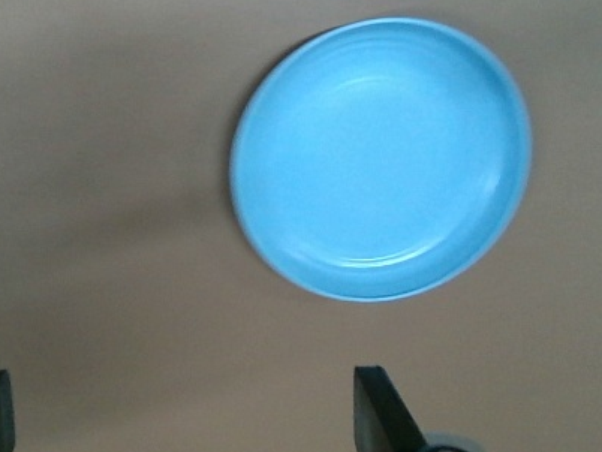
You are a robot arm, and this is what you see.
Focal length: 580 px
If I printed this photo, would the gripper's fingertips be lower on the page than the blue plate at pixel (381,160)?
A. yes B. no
A
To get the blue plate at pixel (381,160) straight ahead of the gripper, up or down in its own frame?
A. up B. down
A
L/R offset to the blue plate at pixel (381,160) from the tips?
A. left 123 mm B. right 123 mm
B
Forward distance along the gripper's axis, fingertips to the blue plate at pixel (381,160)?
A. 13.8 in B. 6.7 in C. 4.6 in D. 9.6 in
D
